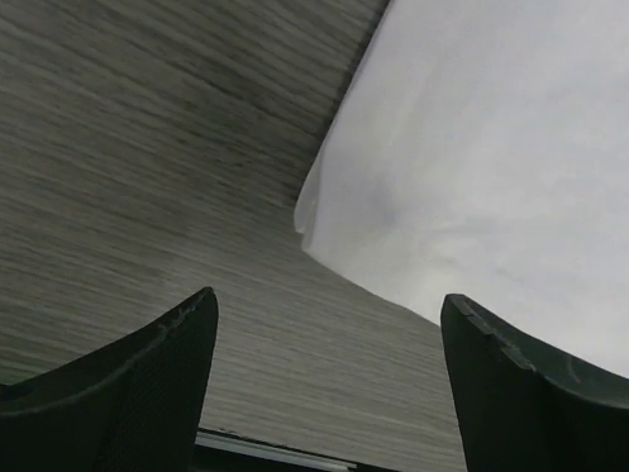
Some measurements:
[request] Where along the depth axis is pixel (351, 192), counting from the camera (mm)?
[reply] Looks like 174 mm.
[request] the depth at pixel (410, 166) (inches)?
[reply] It's roughly 6.8 in from the lens.
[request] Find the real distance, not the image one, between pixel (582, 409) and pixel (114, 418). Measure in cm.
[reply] Roughly 7.2 cm in a straight line.
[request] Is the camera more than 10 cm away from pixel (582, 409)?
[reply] No
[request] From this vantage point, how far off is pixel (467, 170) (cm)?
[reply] I'd estimate 17.8 cm.
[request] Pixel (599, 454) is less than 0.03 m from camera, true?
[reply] No
